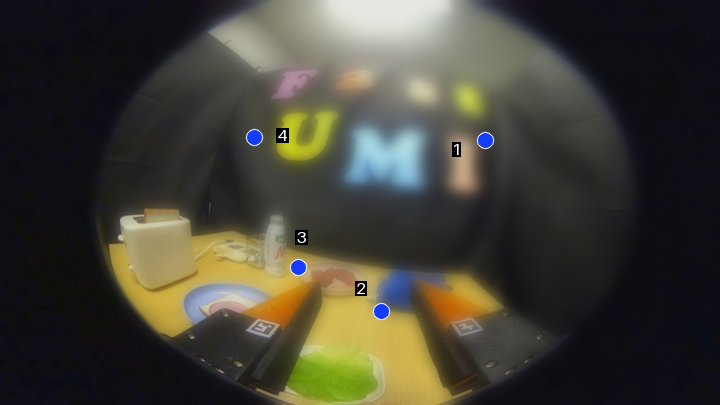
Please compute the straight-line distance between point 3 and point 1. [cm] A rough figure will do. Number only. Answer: 103
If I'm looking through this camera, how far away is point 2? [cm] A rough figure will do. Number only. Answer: 36
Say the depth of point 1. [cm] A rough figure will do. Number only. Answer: 70
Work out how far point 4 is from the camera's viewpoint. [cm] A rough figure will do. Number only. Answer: 84
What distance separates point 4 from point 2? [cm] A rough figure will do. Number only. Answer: 111
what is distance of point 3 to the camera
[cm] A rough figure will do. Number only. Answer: 58
